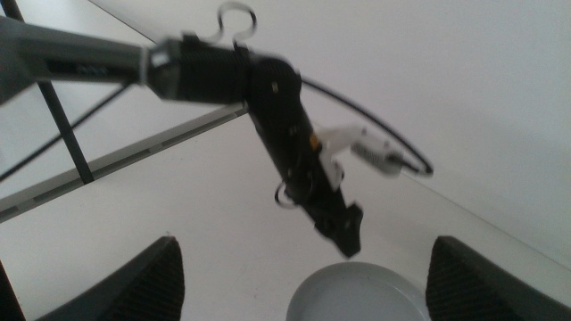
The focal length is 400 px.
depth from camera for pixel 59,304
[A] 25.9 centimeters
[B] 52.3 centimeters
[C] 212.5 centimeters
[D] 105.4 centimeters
B
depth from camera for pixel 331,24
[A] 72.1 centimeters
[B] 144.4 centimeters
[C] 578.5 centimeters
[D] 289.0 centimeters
A
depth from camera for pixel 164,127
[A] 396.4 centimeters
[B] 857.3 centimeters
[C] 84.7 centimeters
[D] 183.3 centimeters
C
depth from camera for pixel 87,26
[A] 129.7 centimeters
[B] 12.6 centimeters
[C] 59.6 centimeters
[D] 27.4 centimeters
A
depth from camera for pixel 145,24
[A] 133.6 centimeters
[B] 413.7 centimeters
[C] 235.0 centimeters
A
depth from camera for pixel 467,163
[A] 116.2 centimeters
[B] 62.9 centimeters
B
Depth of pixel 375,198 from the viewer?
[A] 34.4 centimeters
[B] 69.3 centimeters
B
